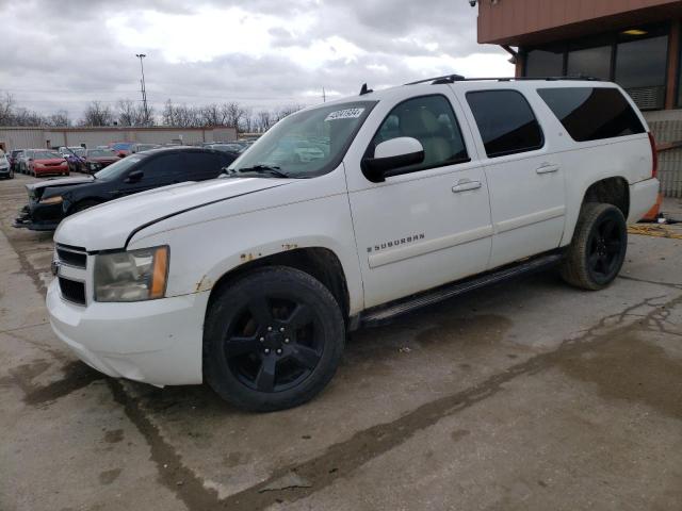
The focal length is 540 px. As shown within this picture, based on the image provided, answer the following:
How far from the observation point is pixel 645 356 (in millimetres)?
3672

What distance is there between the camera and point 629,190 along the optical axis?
201 inches

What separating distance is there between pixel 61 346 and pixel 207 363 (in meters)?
2.20

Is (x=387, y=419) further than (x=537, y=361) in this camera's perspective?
No

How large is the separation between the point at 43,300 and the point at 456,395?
4.76 metres

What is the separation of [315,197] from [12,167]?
140ft

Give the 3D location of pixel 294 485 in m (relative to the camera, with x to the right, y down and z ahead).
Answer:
(-0.21, 1.07, 2.49)

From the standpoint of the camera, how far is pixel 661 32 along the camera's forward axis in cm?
1130

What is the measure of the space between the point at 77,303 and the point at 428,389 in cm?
211

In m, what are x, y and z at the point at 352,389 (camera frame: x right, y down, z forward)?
(0.07, 0.84, 3.38)

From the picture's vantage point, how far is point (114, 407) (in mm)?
3320

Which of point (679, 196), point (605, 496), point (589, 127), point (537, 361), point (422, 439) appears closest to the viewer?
point (605, 496)

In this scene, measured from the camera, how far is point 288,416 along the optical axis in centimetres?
307

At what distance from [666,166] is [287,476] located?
36.8 ft

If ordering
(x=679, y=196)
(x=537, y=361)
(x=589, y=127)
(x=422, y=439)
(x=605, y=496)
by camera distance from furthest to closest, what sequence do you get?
(x=679, y=196) > (x=589, y=127) > (x=537, y=361) > (x=422, y=439) > (x=605, y=496)

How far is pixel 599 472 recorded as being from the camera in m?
2.46

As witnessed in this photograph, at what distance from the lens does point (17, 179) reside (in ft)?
102

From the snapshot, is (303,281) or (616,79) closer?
(303,281)

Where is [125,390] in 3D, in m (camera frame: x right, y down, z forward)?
(-1.42, 0.89, 3.54)

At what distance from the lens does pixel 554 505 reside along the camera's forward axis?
2266mm

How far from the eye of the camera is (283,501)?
7.82 feet

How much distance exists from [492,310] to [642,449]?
2.13 m

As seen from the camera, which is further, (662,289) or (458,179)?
(662,289)
